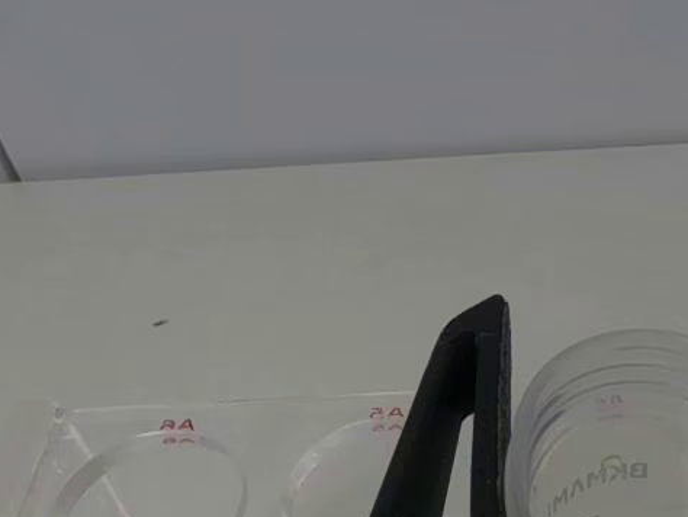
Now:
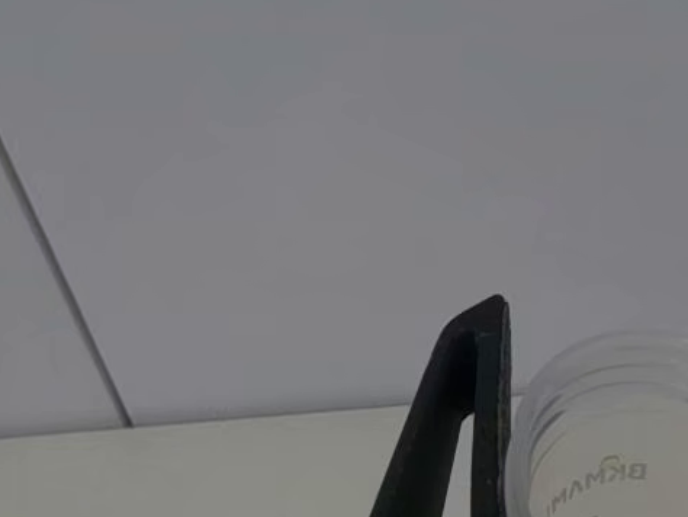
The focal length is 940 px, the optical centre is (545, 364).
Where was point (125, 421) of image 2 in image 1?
[10, 175]
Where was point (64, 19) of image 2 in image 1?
out of view
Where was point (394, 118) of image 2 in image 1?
out of view
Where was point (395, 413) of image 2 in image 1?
[339, 166]
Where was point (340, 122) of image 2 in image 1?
out of view
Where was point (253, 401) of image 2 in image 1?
[160, 146]
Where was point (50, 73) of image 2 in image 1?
out of view
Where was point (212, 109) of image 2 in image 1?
out of view
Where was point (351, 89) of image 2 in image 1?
out of view
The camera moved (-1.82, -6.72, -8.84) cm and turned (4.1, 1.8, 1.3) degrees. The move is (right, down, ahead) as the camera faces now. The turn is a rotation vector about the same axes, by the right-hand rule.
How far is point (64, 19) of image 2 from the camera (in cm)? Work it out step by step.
In image 1: out of view, so can't triangulate
Depth ≈ 30.4 cm
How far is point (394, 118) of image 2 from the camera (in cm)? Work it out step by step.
In image 1: out of view, so can't triangulate
Depth ≈ 33.9 cm
